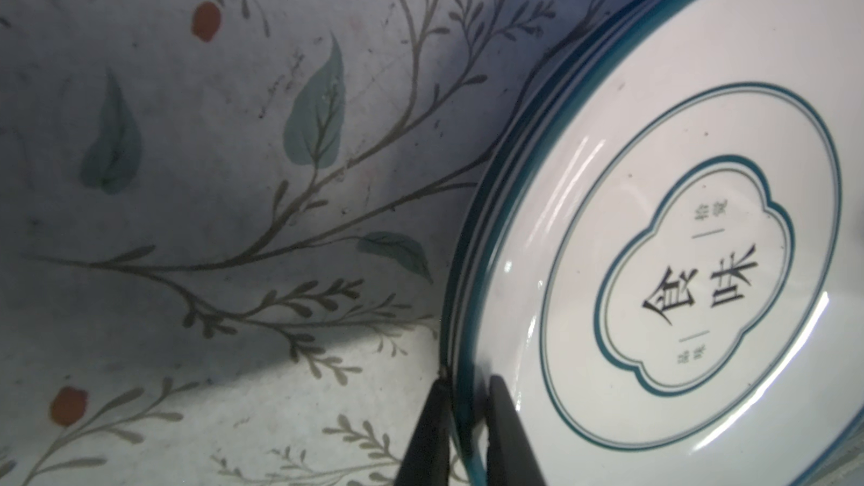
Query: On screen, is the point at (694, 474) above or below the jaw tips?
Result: Below
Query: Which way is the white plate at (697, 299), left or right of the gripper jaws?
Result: Right
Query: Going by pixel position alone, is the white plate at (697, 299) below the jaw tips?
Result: No
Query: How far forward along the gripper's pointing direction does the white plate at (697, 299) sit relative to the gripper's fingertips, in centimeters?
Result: 3.8 cm
